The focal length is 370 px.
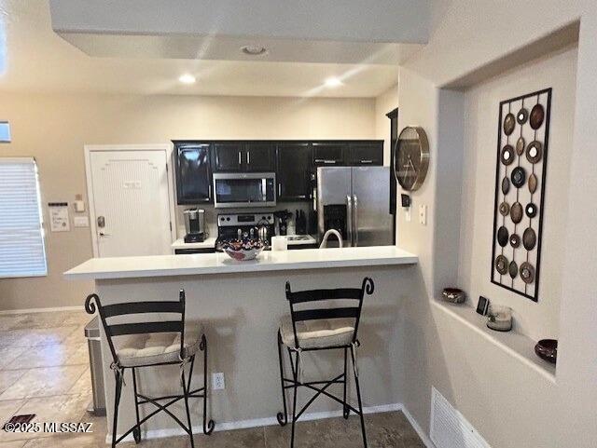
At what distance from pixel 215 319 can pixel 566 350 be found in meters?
1.74

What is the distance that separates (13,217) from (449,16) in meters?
5.18

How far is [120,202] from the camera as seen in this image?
4617mm

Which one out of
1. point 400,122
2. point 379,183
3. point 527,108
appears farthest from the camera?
point 379,183

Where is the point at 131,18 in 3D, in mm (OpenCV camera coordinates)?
(-822, -1012, 1794)

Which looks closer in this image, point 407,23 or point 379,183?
point 407,23

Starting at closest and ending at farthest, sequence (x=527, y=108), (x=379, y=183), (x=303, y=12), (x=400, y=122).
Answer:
1. (x=527, y=108)
2. (x=303, y=12)
3. (x=400, y=122)
4. (x=379, y=183)

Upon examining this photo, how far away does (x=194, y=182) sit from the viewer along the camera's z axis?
4.37 metres

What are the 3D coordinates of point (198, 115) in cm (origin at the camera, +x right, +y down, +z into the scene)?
(-127, -137, 461)

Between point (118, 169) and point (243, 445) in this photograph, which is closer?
point (243, 445)

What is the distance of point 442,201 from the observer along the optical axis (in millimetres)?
2014

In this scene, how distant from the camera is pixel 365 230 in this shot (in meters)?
4.15

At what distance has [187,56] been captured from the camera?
84.7 inches

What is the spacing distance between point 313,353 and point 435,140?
1484mm

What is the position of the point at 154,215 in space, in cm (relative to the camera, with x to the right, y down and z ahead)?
(-184, -11, 466)

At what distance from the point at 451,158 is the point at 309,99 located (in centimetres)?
312

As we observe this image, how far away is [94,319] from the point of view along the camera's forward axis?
8.21 feet

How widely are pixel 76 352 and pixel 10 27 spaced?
8.97 ft

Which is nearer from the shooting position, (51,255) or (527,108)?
(527,108)

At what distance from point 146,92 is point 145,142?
597mm

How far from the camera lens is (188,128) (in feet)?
15.1

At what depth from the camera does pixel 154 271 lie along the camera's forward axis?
2.00 meters

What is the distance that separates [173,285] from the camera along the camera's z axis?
7.07 feet
